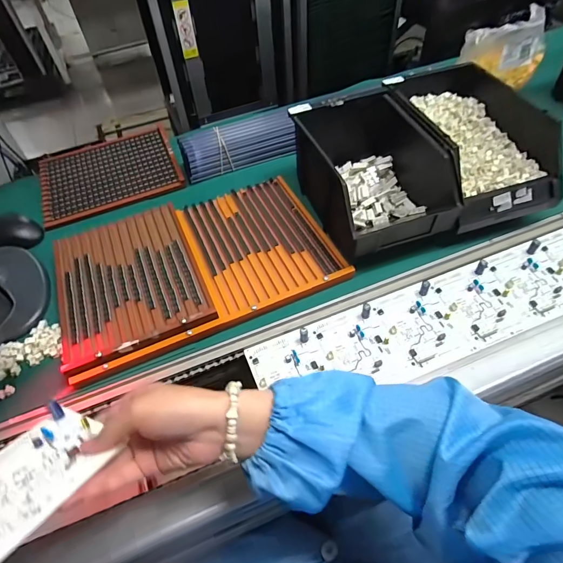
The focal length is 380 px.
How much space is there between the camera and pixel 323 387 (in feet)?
1.032

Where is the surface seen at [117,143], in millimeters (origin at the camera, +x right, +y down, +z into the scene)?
(-318, -266, 724)

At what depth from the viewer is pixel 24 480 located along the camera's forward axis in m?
0.287

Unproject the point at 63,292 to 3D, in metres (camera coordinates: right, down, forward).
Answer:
(-0.291, 0.015, 0.495)

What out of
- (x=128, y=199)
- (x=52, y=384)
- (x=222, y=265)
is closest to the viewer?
(x=52, y=384)

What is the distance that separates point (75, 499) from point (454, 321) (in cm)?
42.9

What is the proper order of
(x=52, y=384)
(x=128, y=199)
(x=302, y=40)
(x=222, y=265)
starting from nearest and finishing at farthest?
(x=52, y=384), (x=222, y=265), (x=128, y=199), (x=302, y=40)

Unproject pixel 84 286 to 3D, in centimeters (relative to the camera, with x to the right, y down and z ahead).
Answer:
(-26.5, 0.6, 49.7)

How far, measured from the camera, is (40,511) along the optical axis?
0.257 meters

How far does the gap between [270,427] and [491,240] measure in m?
0.426

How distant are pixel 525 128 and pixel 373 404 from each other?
1.554 feet

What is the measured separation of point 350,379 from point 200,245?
0.309 metres

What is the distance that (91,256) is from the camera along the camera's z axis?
528mm

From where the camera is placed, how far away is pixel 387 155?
0.603 metres

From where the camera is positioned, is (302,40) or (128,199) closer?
(128,199)

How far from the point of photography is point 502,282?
50.9 cm

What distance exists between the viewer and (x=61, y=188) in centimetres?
66.5

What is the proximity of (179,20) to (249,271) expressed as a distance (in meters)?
0.815

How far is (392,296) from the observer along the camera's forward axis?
504mm

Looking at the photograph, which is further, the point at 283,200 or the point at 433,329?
the point at 283,200

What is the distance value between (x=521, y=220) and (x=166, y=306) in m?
0.509

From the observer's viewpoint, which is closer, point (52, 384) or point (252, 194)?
point (52, 384)

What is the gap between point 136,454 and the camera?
0.308 meters
